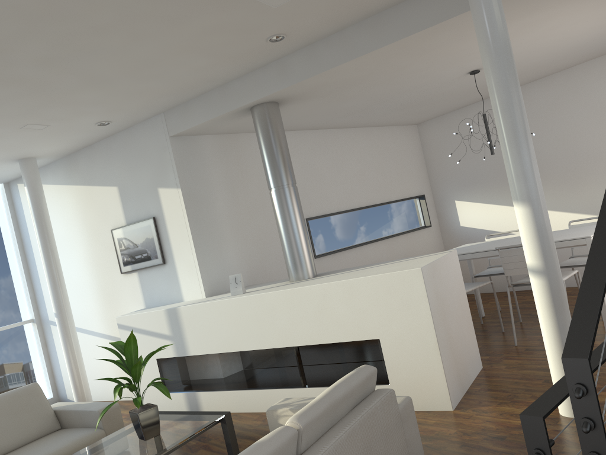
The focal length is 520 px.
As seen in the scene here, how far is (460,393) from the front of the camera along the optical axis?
3.17 meters

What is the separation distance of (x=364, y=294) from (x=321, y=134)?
2.67 metres

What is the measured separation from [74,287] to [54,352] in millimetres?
849

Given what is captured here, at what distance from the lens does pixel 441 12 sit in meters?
3.04

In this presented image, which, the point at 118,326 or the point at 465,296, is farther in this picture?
the point at 118,326

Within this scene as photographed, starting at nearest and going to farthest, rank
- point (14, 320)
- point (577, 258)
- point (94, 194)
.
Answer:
point (577, 258) < point (94, 194) < point (14, 320)

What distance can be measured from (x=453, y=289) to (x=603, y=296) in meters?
2.38

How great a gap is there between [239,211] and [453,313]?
2145mm

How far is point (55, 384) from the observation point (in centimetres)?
561

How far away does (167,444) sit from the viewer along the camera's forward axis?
8.81 feet

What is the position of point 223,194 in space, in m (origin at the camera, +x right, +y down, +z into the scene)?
(-0.69, -0.41, 4.58)

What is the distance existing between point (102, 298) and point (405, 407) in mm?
3575

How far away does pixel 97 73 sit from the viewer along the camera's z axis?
3182mm

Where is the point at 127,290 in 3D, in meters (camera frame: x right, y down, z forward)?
(-1.61, 0.45, 4.81)

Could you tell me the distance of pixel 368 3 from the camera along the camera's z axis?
3.05 meters

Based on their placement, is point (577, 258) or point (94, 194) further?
point (94, 194)

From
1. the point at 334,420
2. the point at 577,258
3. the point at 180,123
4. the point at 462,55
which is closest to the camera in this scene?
the point at 334,420

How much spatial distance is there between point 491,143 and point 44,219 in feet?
13.2

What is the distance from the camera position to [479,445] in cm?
253

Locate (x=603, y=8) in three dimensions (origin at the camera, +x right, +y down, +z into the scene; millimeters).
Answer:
(2001, -1546, 3489)

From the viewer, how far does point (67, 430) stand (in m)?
3.59

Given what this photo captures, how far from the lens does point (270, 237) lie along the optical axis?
4.84 metres

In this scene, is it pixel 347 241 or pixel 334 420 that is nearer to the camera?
pixel 334 420
